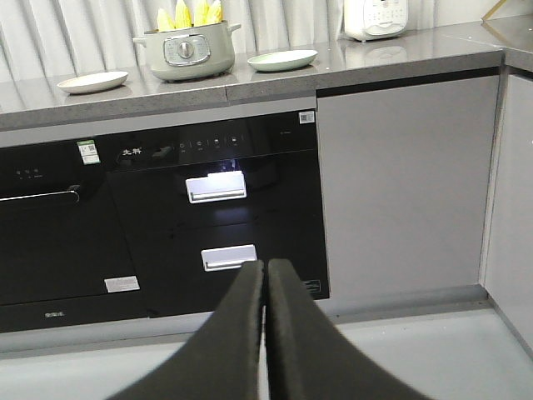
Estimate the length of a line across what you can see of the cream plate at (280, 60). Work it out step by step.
True size ≈ 17.4 cm
Edge pixels: (250, 64), (315, 57)
Size in pixels = √((315 - 250)² + (64 - 57)²) = 65 px
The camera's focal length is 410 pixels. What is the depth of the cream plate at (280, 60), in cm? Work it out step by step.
Distance from the camera = focal length · true size / size in pixels = 410 · 17.4 / 65 = 109.8 cm
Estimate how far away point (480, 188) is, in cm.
117.4
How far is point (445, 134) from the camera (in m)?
1.10
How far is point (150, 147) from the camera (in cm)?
111.5
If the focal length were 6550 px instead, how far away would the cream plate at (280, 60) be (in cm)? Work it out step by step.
Distance from the camera = focal length · true size / size in pixels = 6550 · 17.4 / 65 = 1753.4 cm
